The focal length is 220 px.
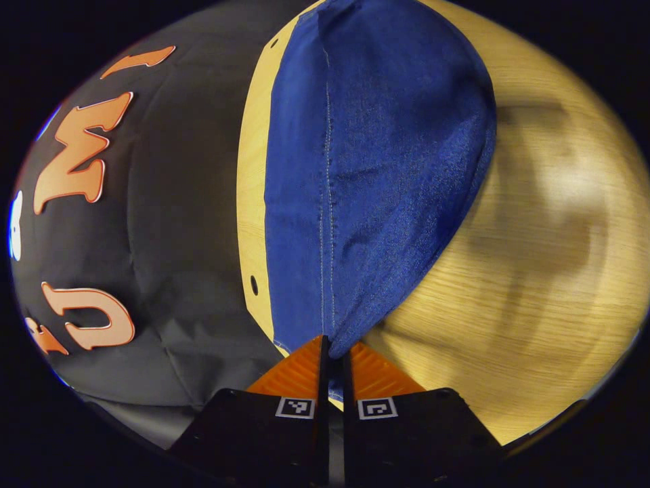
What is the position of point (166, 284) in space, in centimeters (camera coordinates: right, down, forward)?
(-50.6, 14.2, 54.3)

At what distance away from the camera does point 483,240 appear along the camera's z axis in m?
0.103

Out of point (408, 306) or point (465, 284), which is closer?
point (465, 284)

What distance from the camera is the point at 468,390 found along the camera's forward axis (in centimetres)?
9.7

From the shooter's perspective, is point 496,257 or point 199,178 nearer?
point 496,257

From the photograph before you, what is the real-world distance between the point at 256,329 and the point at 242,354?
12.4 cm

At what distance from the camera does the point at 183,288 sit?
1.912 ft

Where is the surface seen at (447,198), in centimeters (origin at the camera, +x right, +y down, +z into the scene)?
(7.3, -3.1, 11.2)

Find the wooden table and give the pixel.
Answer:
(544,285)

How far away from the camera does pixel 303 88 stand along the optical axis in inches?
9.25

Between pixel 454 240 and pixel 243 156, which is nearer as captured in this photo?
pixel 454 240

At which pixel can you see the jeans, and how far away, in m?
(367,176), 0.170 m

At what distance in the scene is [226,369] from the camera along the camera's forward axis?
0.605m

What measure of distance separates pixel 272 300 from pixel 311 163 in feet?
0.989

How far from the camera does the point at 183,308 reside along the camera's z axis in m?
0.581

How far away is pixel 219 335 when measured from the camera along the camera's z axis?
2.080ft

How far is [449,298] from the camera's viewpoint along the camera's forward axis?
4.79 inches

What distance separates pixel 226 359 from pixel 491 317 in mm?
815

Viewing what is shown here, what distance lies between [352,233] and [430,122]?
0.126 meters
